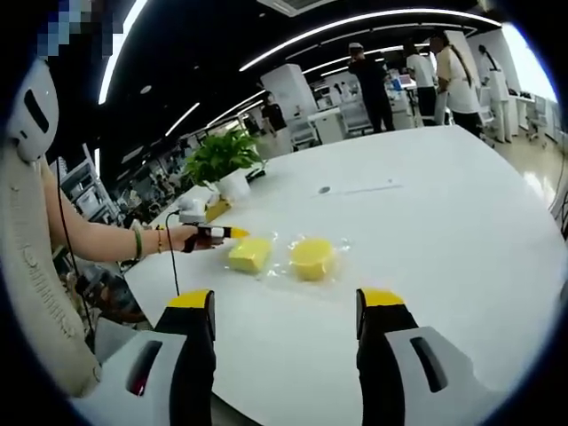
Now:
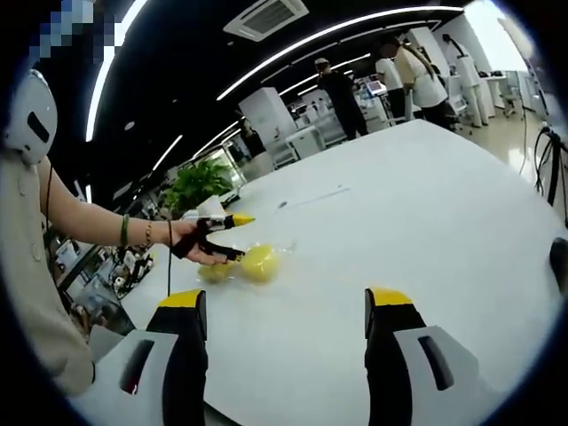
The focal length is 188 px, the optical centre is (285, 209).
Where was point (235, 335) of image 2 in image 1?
[288, 345]
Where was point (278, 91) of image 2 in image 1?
[302, 69]
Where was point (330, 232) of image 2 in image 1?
[390, 232]
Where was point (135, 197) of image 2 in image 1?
[144, 162]
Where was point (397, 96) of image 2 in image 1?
[427, 94]
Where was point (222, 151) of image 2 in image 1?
[237, 122]
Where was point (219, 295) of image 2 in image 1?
[258, 290]
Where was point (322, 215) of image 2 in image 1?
[377, 210]
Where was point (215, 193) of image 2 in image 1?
[241, 166]
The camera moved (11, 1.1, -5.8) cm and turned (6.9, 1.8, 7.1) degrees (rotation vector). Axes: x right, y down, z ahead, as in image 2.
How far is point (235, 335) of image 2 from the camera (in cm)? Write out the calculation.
In image 1: (288, 345)
Lens distortion: too large to triangulate
Depth by eye ≈ 25.8 cm
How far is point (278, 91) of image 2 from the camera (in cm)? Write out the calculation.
In image 1: (302, 69)
Lens distortion: too large to triangulate
Depth by eye ≈ 547.9 cm
